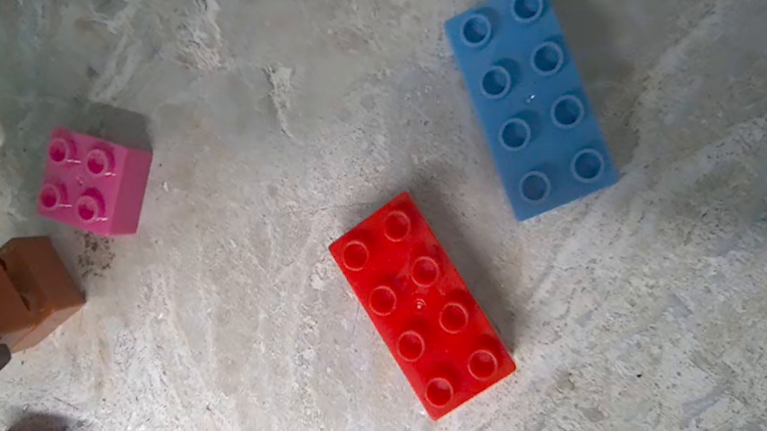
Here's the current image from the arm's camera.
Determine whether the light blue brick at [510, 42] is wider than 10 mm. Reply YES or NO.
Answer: YES.
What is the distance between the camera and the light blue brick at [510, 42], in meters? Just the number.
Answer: 0.182
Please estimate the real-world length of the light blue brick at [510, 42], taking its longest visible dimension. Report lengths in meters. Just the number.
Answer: 0.061
